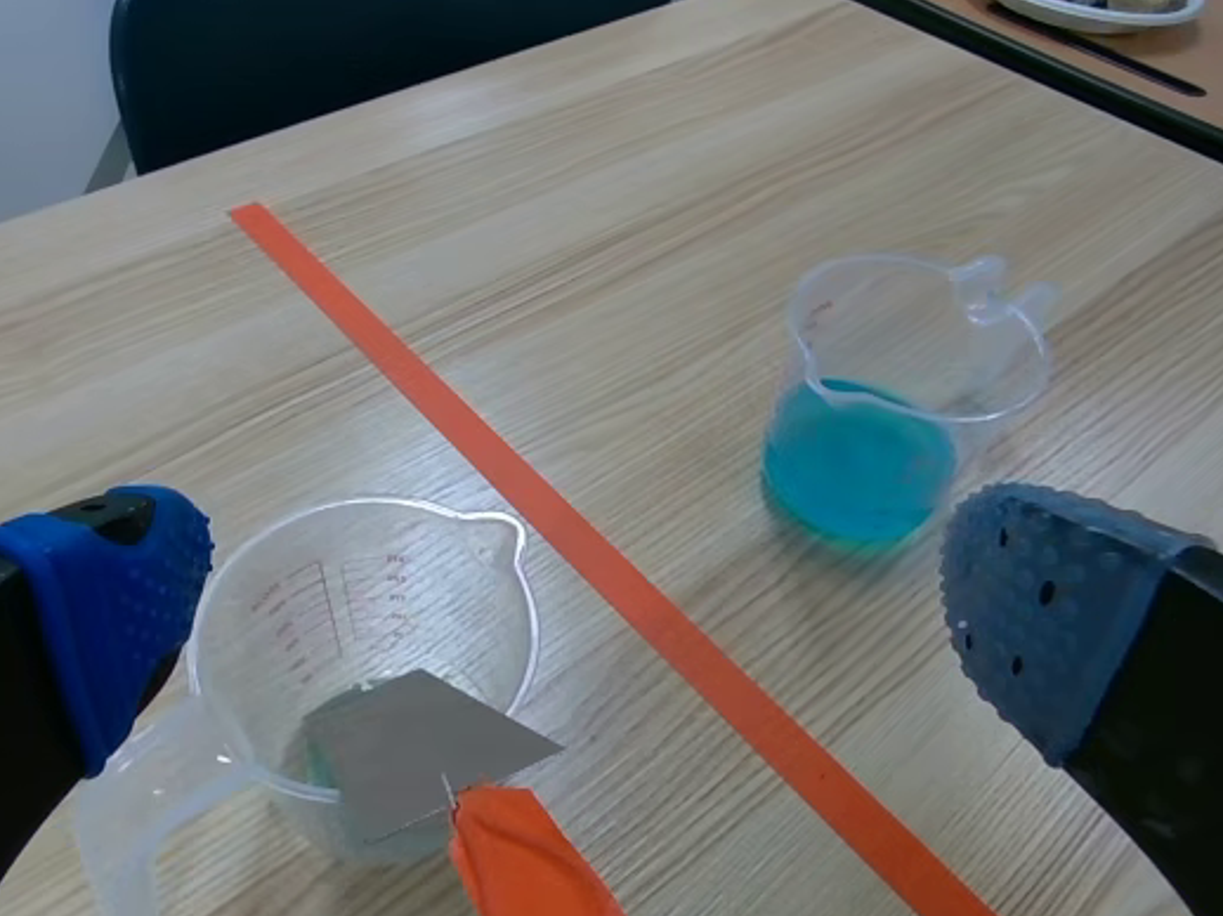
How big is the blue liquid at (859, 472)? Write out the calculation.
Real size ≈ 7.2 cm
Edge pixels: (765, 444), (944, 498)
Apparent size = sqrt((944 - 765)^2 + (498 - 444)^2) = 187 px
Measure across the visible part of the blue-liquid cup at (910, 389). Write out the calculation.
Real size ≈ 11.3 cm
Edge pixels: (881, 543), (934, 263)
Apparent size = sqrt((934 - 881)^2 + (543 - 263)^2) = 285 px
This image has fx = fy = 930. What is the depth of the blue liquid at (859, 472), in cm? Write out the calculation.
Distance from the camera = focal length * real size / apparent size = 930 * 7.2 / 187 = 35.8 cm
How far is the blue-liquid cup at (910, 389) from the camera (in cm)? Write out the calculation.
Distance from the camera = focal length * real size / apparent size = 930 * 11.3 / 285 = 36.9 cm
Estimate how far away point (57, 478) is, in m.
0.393
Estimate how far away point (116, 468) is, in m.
0.398
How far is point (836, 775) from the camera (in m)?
0.319
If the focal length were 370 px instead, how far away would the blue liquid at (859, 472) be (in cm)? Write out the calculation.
Distance from the camera = focal length * real size / apparent size = 370 * 7.2 / 187 = 14.2 cm
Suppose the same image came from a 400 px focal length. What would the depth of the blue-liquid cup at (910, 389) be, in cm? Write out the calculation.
Distance from the camera = focal length * real size / apparent size = 400 * 11.3 / 285 = 15.9 cm
